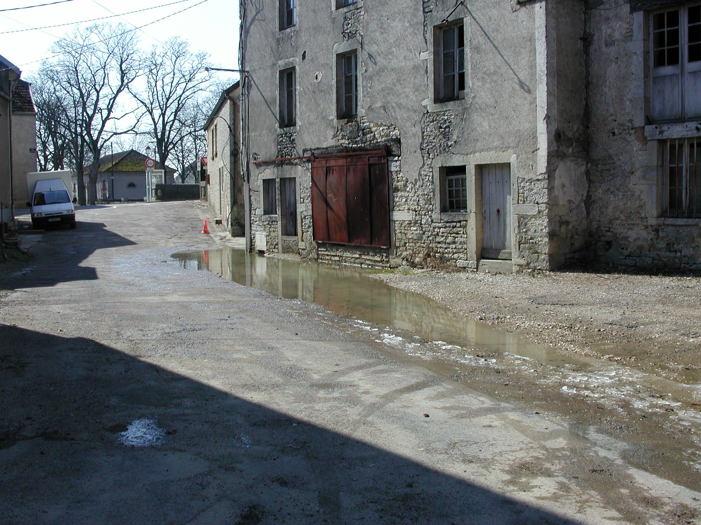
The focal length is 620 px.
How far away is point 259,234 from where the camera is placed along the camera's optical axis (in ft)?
61.2

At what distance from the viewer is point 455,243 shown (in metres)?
12.8

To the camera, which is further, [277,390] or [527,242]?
[527,242]

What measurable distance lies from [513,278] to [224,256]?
30.7ft

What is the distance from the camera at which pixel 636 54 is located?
10812 millimetres

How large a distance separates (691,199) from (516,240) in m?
2.95

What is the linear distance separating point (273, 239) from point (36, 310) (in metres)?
9.57

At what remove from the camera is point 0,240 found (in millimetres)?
14273

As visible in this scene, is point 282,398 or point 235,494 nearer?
point 235,494

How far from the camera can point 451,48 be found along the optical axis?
1273cm

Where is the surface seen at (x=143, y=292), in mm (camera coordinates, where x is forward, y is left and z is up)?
(10844, 3594, -514)

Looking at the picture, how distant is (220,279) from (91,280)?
8.21 feet

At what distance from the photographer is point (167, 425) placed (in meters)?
4.51

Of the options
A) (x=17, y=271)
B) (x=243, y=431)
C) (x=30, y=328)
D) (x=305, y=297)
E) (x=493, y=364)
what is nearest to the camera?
(x=243, y=431)

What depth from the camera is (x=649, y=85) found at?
1081 centimetres

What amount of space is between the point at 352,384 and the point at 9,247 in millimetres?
13446

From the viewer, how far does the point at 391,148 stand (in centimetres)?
1390

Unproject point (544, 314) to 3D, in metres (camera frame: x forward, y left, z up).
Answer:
(8.37, -2.59, -0.70)

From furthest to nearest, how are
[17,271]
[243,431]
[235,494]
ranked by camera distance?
[17,271]
[243,431]
[235,494]

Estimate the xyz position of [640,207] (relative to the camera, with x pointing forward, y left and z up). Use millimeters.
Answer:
(10914, -5066, 966)

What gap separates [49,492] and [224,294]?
7345 mm

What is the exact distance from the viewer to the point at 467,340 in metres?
7.49

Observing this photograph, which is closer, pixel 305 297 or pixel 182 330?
pixel 182 330
